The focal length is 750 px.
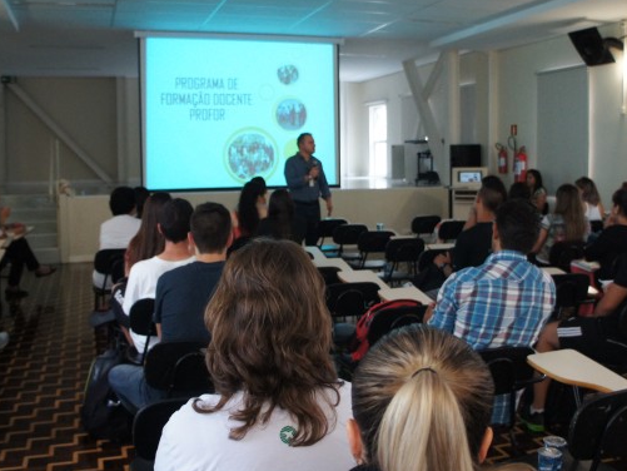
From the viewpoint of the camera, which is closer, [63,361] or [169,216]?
[169,216]

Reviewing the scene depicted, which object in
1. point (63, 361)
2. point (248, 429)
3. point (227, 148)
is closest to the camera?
point (248, 429)

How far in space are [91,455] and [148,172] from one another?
266 inches

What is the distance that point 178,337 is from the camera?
3084 mm

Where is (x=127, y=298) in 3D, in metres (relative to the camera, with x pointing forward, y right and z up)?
(3.82, -0.95, -0.32)

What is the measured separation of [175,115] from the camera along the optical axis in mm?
10338

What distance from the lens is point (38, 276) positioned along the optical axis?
9.39 m

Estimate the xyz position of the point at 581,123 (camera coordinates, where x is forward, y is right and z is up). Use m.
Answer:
(11.11, 3.99, 1.67)

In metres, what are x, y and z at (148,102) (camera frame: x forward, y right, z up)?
(10.18, -2.25, 1.81)

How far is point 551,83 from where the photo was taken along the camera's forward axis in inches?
465

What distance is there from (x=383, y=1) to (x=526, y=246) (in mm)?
6070

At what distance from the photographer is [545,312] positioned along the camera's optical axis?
11.2ft

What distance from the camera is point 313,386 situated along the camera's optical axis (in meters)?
1.81

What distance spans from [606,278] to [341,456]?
4.12 metres

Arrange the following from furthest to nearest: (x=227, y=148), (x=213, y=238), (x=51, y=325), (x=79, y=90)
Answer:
(x=79, y=90) > (x=227, y=148) > (x=51, y=325) > (x=213, y=238)

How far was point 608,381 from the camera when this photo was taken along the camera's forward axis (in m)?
2.91

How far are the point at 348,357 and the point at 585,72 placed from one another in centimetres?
811

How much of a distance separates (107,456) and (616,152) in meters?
8.71

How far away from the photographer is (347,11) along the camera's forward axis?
932cm

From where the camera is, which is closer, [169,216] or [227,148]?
[169,216]

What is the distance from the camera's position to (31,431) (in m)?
4.26

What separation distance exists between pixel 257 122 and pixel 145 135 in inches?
62.5

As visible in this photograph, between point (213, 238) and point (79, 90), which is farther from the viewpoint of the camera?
point (79, 90)
